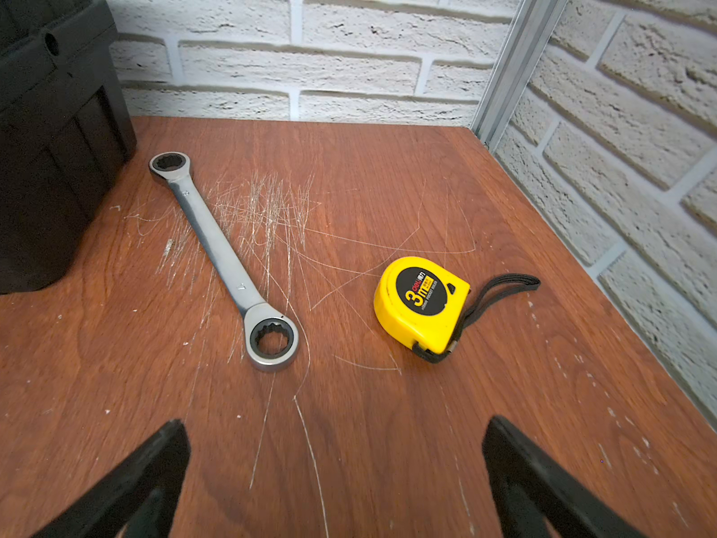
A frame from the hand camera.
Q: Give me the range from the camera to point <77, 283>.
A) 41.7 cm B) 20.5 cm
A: B)
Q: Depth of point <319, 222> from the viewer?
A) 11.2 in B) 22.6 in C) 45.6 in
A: A)
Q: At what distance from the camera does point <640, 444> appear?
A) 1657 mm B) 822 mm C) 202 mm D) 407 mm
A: C)
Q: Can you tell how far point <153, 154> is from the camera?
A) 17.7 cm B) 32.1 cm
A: B)
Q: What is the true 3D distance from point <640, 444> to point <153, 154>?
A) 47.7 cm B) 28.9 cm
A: A)
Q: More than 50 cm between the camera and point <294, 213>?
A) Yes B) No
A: B)
